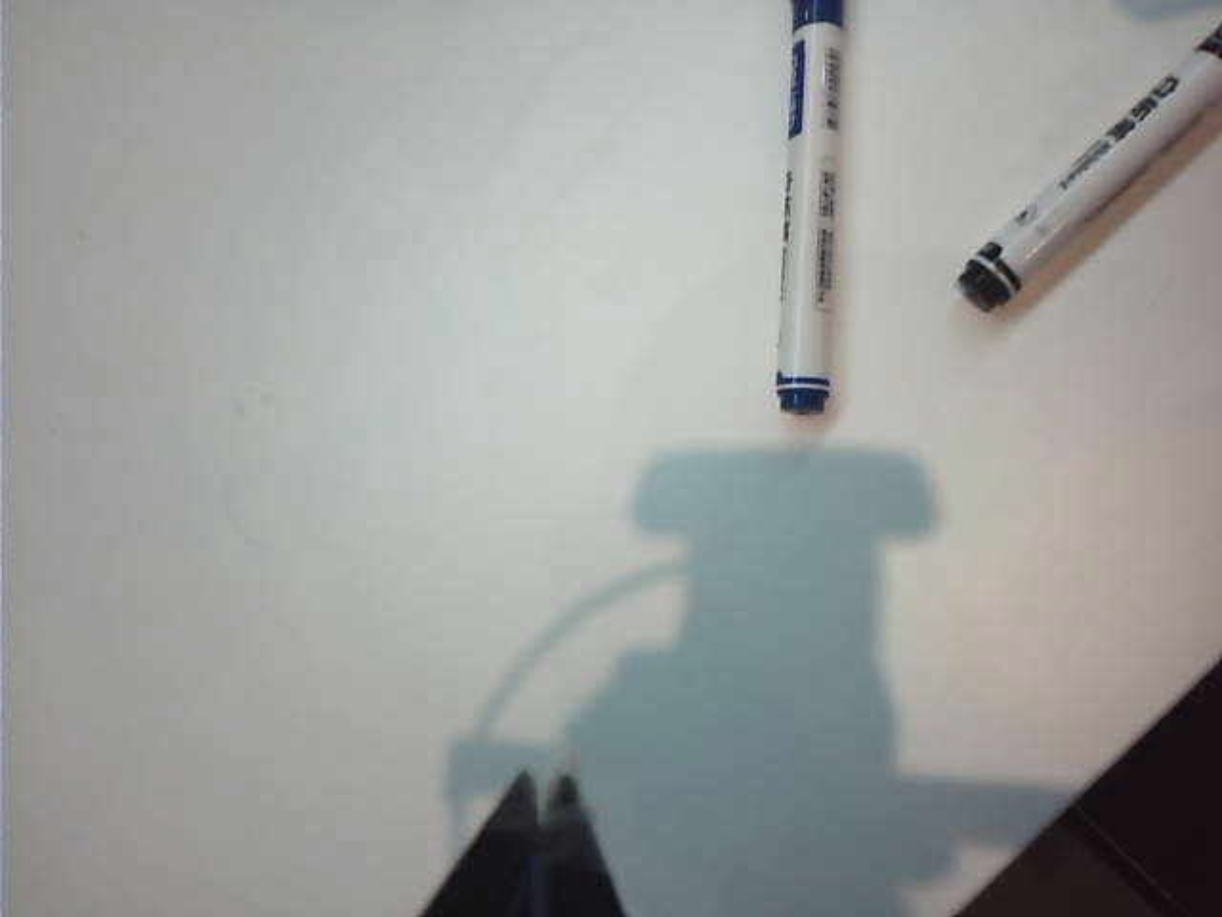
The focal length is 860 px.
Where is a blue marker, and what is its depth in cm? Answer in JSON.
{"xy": [808, 272], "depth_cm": 25.1}
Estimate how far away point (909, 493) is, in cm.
24.8
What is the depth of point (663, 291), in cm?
27.6
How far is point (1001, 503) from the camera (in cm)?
24.0
